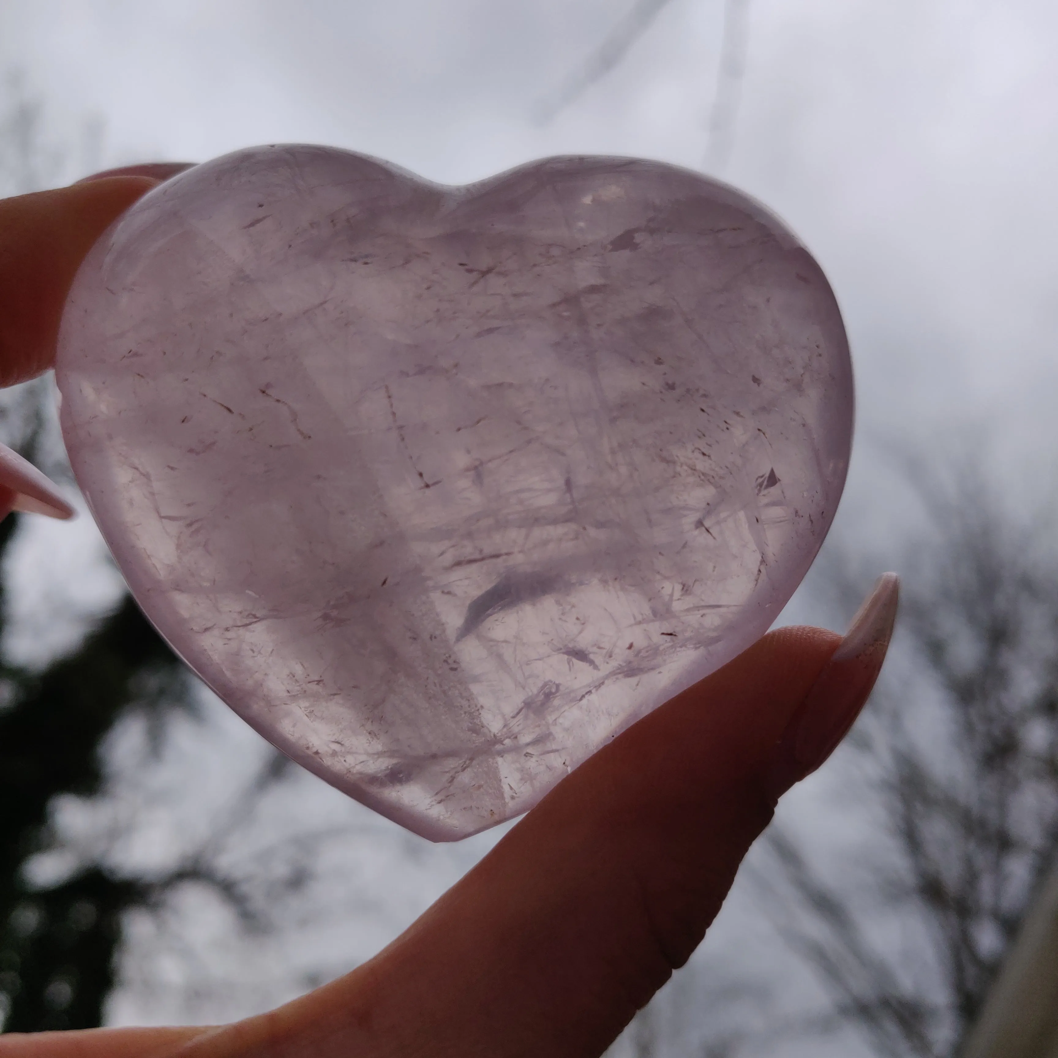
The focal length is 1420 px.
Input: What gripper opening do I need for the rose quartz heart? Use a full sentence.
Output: The rose quartz heart has a width of 7.3 cm.
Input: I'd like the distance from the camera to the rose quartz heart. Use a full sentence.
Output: The depth of the rose quartz heart is 13.1 cm.
